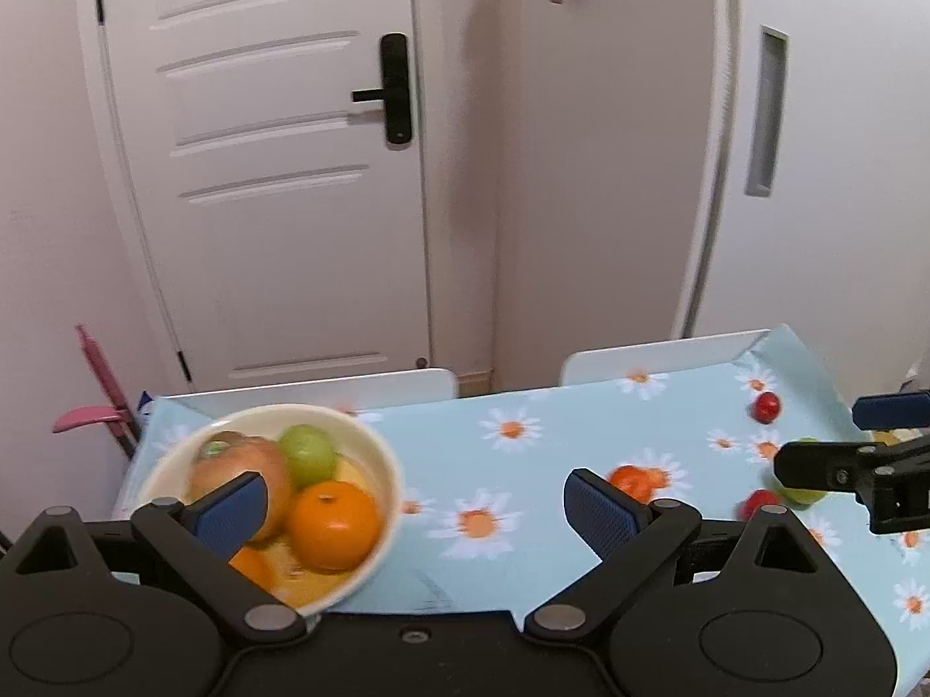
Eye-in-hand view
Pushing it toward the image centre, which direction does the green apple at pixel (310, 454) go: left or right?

Right.

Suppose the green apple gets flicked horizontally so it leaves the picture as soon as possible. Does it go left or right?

Left.

